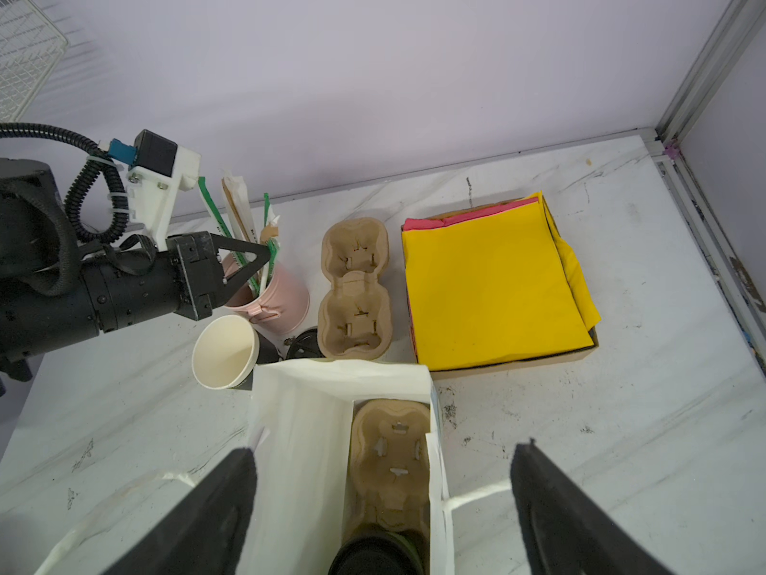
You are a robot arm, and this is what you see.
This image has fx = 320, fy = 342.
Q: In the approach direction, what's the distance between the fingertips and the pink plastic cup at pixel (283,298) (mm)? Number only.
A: 340
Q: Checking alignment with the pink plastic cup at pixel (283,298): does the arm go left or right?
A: left
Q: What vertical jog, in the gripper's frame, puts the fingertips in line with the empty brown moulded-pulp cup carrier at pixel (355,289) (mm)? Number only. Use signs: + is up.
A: -135
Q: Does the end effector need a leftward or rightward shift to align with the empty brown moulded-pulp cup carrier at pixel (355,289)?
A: left
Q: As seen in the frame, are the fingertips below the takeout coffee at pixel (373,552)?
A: no
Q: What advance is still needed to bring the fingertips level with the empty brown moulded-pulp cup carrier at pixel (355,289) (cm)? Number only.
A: 34.6
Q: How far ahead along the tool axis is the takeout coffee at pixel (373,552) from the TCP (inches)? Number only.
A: 3.3
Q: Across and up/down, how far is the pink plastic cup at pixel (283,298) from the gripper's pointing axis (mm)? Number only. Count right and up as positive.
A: [-133, -146]
